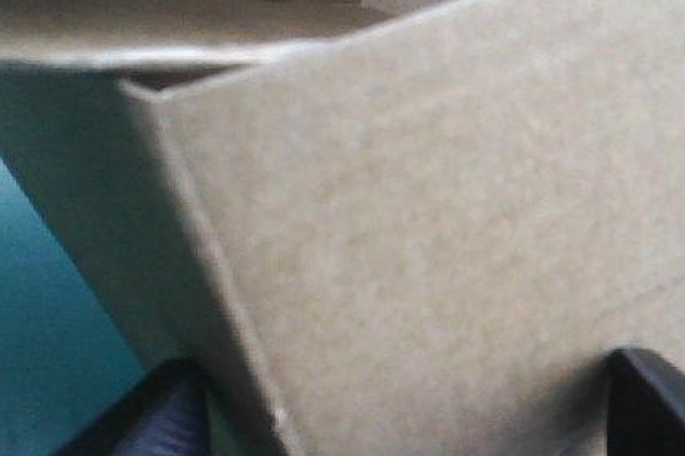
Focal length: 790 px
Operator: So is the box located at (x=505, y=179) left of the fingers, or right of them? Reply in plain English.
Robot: Relative to the end effector, the box located at (x=505, y=179) falls on the right.
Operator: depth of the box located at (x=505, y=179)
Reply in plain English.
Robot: From the lens, the box located at (x=505, y=179) is about 9.6 cm away.
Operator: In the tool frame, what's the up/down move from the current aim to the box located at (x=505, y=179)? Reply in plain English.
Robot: In the gripper's frame, the box located at (x=505, y=179) sits relative to its pointing line, up or down, at 4.1 cm up.
